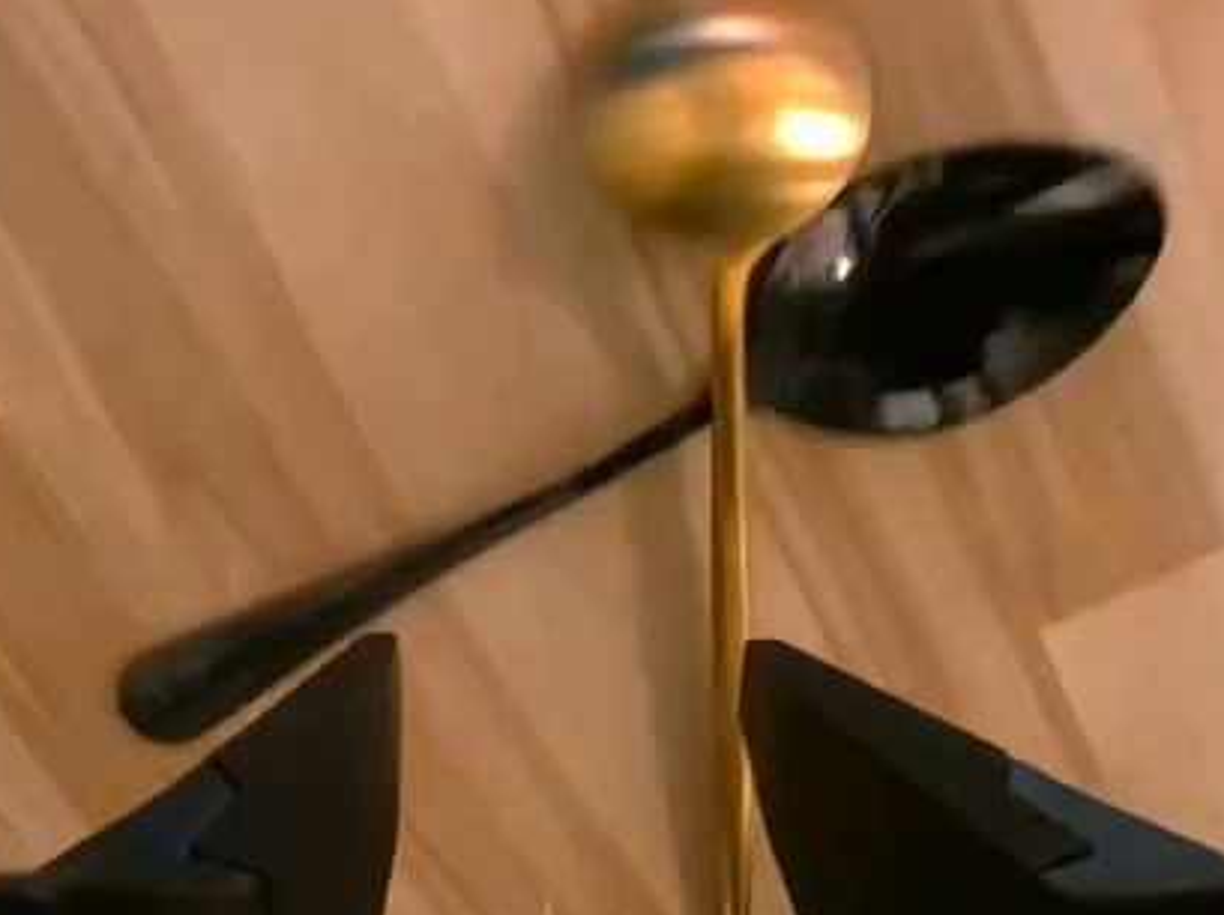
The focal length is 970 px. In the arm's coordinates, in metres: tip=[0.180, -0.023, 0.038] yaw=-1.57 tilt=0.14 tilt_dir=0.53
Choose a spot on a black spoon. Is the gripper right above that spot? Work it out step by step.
Black spoon: pixel (944, 288)
Where the gripper would land: (590, 545)
Offset right in the picture ≈ 0.050 m
Offset up in the picture ≈ 0.042 m
Picture right, in the arm's axes = (cos(yaw), sin(yaw)) = (cos(-1.57), sin(-1.57)) = (0.001, -1.000)
Picture up, in the arm's axes = (-sin(yaw), cos(yaw)) = (1.000, 0.001)
Move = offset right · picture right + offset up · picture up = 0.050 · (0.001, -1.000) + 0.042 · (1.000, 0.001) = (0.042, -0.050) m
New position = tip + move = (0.180, -0.023) + (0.042, -0.050) = (0.222, -0.073) m
Length of the move = √(0.042² + (-0.050)²) = 0.065 m
Lined up (within 0.02 m)? 0.065 ≥ 0.02, so no
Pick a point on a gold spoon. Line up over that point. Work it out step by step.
Gold spoon: pixel (731, 106)
Where the gripper would land: (590, 545)
Offset right in the picture ≈ 0.017 m
Offset up in the picture ≈ 0.066 m
Picture right, in the arm's axes = (cos(yaw), sin(yaw)) = (cos(-1.57), sin(-1.57)) = (0.001, -1.000)
Picture up, in the arm's axes = (-sin(yaw), cos(yaw)) = (1.000, 0.001)
Move = offset right · picture right + offset up · picture up = 0.017 · (0.001, -1.000) + 0.066 · (1.000, 0.001) = (0.066, -0.017) m
New position = tip + move = (0.180, -0.023) + (0.066, -0.017) = (0.246, -0.040) m
Length of the move = √(0.066² + (-0.017)²) = 0.068 m
Lined up before moving (within 0.02 m)? 0.068 ≥ 0.02, so no
